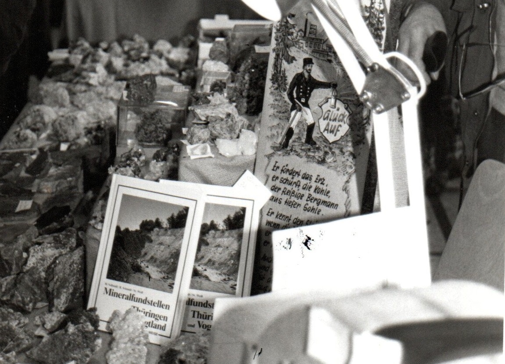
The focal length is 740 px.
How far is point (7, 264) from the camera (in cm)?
110.9
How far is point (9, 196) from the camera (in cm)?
125.3
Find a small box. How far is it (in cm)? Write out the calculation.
Position in the image: (152, 117)
Edge pixels: (116, 137), (189, 97)
Size in the image = sqrt((189 - 116)**2 + (137 - 97)**2) = 83 px
Actual size ~ 13.3 cm
Distance = focal length * actual size / size in the image = 740 * 13.3 / 83 = 118.6 cm
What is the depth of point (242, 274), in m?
1.027
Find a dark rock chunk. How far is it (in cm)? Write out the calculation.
Position in the image: (69, 281)
Edge pixels: (63, 311), (77, 247)
Size in the image = sqrt((77 - 63)**2 + (311 - 247)**2) = 66 px
Actual size ~ 9.4 cm
Distance = focal length * actual size / size in the image = 740 * 9.4 / 66 = 105.4 cm
